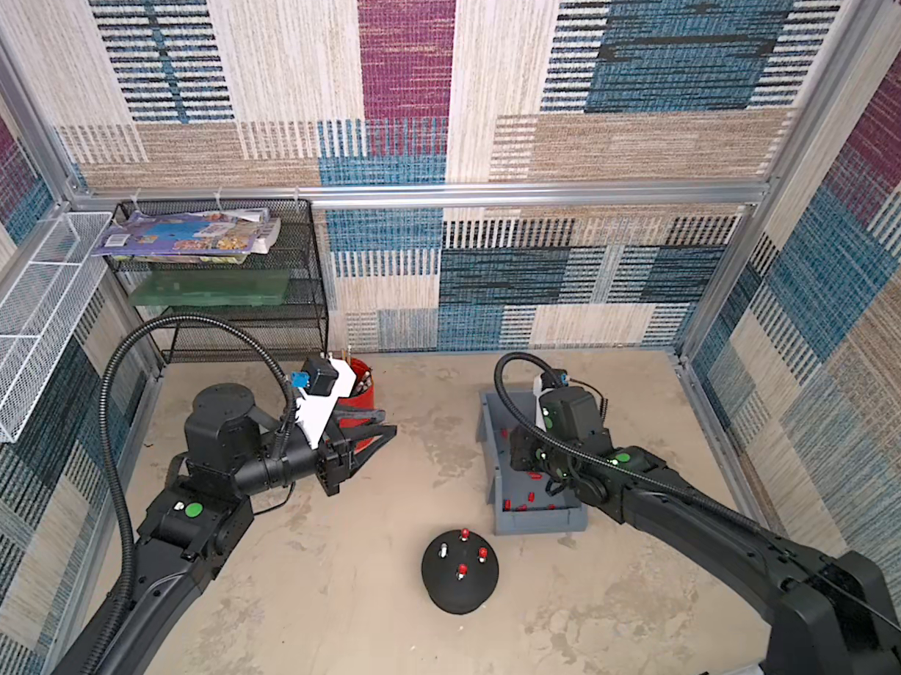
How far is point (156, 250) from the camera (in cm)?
80.6
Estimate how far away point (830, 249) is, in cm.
85.2
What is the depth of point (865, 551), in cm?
80.3
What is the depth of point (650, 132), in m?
0.898
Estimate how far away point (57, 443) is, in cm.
92.7
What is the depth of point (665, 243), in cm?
106.5
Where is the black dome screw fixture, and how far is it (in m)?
(461, 568), 0.791 m
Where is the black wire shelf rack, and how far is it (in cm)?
(258, 309), 117.7 cm
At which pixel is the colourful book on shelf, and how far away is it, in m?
(219, 235), 0.836 m
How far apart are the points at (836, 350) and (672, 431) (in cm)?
31.9
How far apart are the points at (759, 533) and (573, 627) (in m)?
0.429
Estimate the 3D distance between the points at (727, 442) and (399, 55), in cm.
94.2
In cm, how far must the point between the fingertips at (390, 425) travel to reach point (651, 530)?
30.5
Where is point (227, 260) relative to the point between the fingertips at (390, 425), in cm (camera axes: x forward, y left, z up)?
14.6, 23.8, 23.3
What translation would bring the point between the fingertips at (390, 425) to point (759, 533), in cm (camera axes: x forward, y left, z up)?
-15.2, -33.7, -9.4
